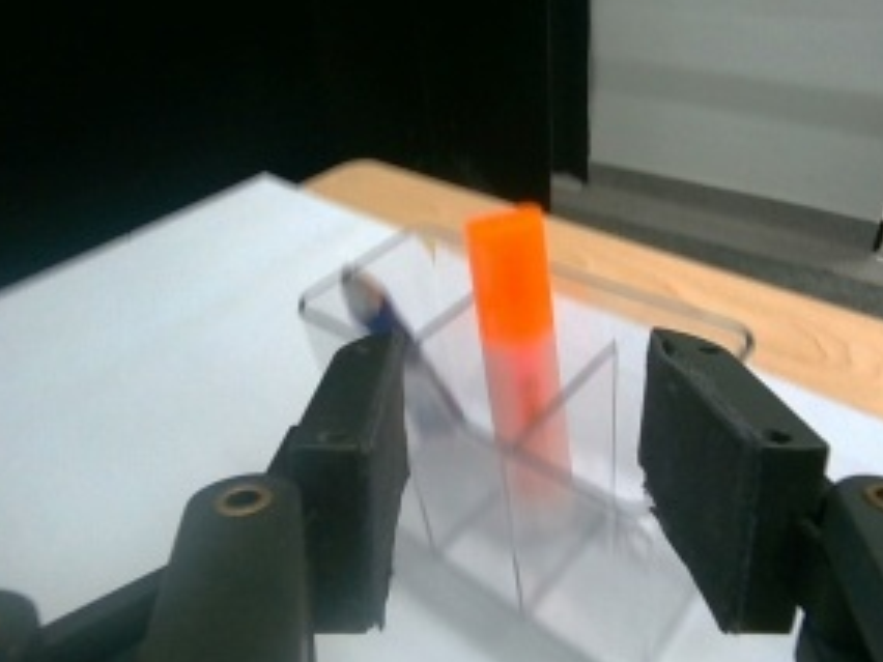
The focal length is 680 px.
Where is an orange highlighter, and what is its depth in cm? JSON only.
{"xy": [505, 234], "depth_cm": 20.0}
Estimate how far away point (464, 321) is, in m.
0.21
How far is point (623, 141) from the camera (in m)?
1.78
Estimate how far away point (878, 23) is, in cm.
124.3
